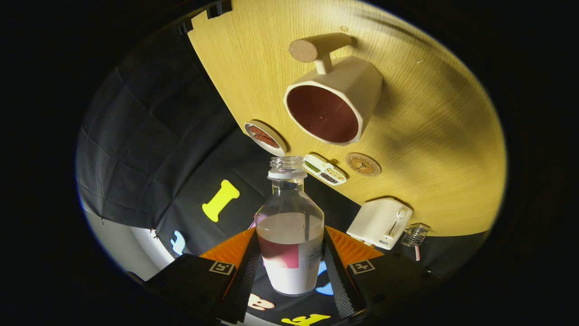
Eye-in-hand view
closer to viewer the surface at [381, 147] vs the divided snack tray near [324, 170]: The surface at [381, 147]
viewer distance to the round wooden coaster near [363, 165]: 32 cm
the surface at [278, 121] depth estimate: 41 cm
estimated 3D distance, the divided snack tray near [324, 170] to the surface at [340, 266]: 42 cm
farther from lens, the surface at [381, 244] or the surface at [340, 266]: The surface at [381, 244]
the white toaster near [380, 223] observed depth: 32 cm
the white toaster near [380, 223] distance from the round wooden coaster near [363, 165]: 19 cm
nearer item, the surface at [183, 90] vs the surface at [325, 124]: The surface at [325, 124]
